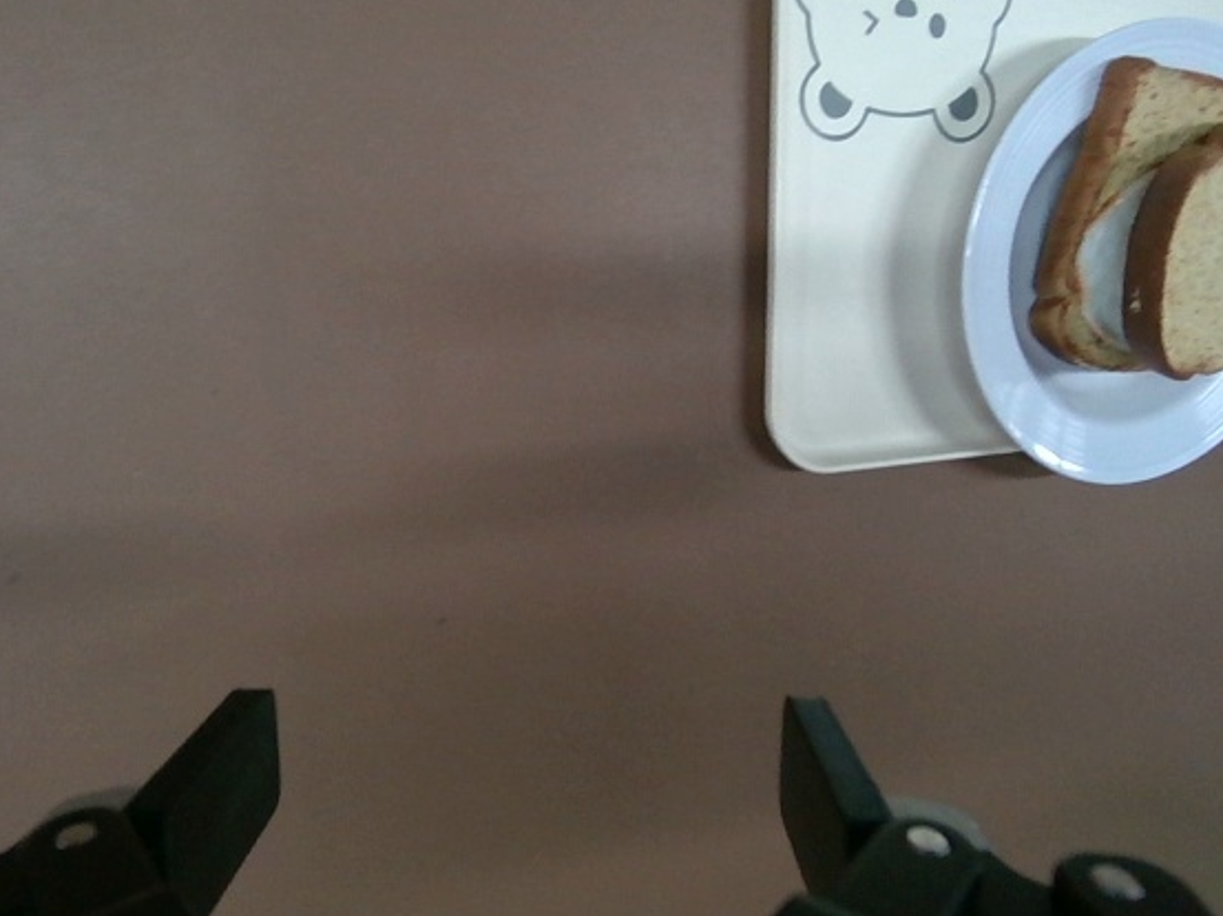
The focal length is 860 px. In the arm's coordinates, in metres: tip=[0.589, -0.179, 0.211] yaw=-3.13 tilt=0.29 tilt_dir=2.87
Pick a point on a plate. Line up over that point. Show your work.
Plate: pixel (1093, 425)
Spot straight below the gripper: (421, 483)
Error right in the image ≈ 0.339 m
Error up in the image ≈ 0.008 m
Image right, in the arm's axes = (cos(yaw), sin(yaw)) = (cos(-3.13), sin(-3.13)) = (-1.000, -0.012)
Image up, in the arm's axes = (-sin(yaw), cos(yaw)) = (0.012, -1.000)
Move = error right × image right + error up × image up = 0.339 × (-1.000, -0.012) + 0.008 × (0.012, -1.000) = (-0.339, -0.012) m
Goal = tip + move = (0.589, -0.179) + (-0.339, -0.012) = (0.250, -0.191) m
Length of the move = √((-0.339)² + (-0.012)²) = 0.339 m
Already lined up (within 0.02 m)? 0.339 ≥ 0.02, so no
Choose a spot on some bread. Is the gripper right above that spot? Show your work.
Bread: pixel (1206, 259)
Spot straight below the gripper: (421, 483)
Error right in the image ≈ 0.338 m
Error up in the image ≈ 0.091 m
Image right, in the arm's axes = (cos(yaw), sin(yaw)) = (cos(-3.13), sin(-3.13)) = (-1.000, -0.012)
Image up, in the arm's axes = (-sin(yaw), cos(yaw)) = (0.012, -1.000)
Move = error right × image right + error up × image up = 0.338 × (-1.000, -0.012) + 0.091 × (0.012, -1.000) = (-0.337, -0.095) m
Goal = tip + move = (0.589, -0.179) + (-0.337, -0.095) = (0.252, -0.274) m
Length of the move = √((-0.337)² + (-0.095)²) = 0.350 m
Lined up (within 0.02 m)? 0.350 ≥ 0.02, so no
